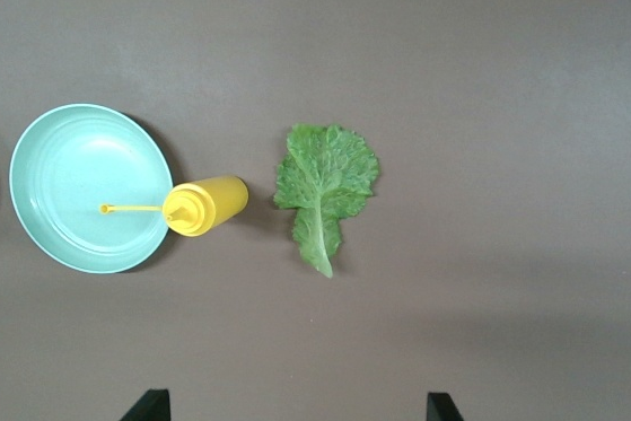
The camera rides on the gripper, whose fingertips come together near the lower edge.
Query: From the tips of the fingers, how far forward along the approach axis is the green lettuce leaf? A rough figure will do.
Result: It's 35 cm.
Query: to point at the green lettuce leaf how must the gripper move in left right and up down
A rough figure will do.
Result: The move is 1 cm right and 11 cm up.
